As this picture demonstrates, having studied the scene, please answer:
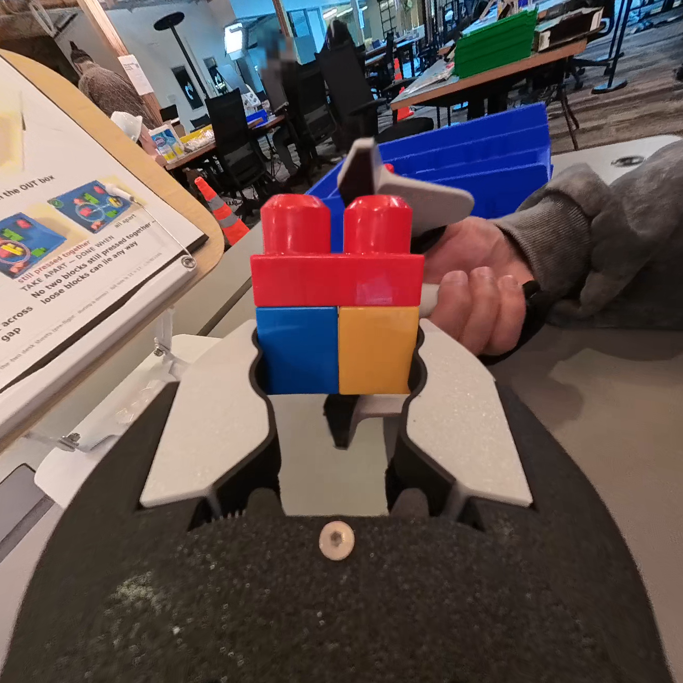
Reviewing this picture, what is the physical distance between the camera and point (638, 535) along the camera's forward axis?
0.150 m

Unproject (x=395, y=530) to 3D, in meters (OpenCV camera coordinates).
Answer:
(0.009, 0.033, 0.050)

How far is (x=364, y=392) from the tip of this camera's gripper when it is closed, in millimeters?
40

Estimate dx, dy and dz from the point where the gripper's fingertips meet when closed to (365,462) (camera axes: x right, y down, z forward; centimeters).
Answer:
(2.0, 10.3, 7.7)

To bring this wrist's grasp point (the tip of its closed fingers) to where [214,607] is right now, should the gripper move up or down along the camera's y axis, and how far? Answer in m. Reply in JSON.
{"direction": "down", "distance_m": 0.048}

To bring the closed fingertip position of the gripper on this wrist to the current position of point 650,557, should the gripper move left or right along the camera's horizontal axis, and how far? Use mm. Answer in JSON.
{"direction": "right", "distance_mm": 155}

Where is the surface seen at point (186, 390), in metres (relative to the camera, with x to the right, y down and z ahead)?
(-0.046, 0.015, 0.085)

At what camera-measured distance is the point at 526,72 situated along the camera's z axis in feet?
3.969

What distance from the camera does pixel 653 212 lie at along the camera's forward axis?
7.03 inches

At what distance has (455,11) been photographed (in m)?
3.456

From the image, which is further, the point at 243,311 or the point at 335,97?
the point at 335,97

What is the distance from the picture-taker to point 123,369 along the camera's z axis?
423 mm

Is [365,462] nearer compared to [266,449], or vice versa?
[266,449]

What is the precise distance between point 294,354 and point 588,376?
227mm

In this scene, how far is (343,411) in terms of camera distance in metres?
0.135

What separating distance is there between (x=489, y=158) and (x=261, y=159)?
3.051m

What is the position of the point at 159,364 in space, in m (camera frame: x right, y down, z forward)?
(-0.248, 0.031, 0.392)

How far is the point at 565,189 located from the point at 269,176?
355.6 centimetres

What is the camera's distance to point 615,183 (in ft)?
0.679

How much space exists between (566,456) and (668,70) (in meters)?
4.414

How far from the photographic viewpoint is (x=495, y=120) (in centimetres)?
39.7

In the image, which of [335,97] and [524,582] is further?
[335,97]

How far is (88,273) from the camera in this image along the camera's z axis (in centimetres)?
23.0

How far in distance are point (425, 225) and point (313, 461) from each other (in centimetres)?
19.1

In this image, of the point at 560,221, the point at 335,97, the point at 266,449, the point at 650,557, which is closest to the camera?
the point at 266,449

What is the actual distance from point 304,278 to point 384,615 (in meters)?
0.089

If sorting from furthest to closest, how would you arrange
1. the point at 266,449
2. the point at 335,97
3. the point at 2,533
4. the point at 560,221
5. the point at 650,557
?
the point at 335,97 > the point at 2,533 > the point at 560,221 > the point at 650,557 > the point at 266,449
